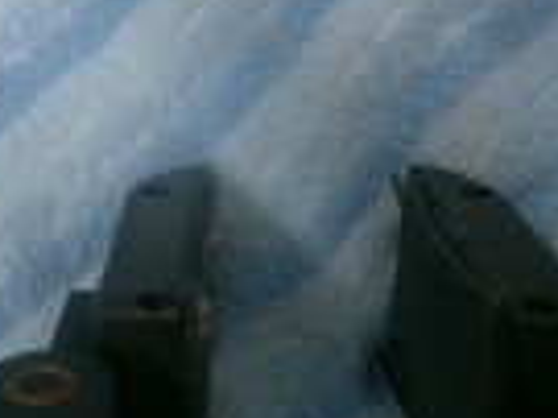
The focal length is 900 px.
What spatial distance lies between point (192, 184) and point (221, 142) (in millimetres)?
15

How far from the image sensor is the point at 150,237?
0.09 metres

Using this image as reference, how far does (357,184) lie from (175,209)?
0.03m

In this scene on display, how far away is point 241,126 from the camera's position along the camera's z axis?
0.364 feet

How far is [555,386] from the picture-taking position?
0.07 m

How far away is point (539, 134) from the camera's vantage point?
109 mm

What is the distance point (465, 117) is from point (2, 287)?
5.9 centimetres

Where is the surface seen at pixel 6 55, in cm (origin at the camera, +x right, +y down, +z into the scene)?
(-3.6, -2.0, 11.6)

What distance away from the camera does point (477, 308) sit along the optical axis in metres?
0.08

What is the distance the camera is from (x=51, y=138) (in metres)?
0.11

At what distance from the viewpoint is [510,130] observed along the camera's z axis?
0.360ft

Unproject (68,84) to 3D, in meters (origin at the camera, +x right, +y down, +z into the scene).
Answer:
(-0.027, -0.016, 0.115)

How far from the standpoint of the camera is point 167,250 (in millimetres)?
83

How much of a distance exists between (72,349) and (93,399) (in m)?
0.01

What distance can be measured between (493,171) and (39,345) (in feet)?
0.18

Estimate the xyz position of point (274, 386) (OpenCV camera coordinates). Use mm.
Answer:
(-1, 19, 98)

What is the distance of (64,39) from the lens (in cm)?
11.7
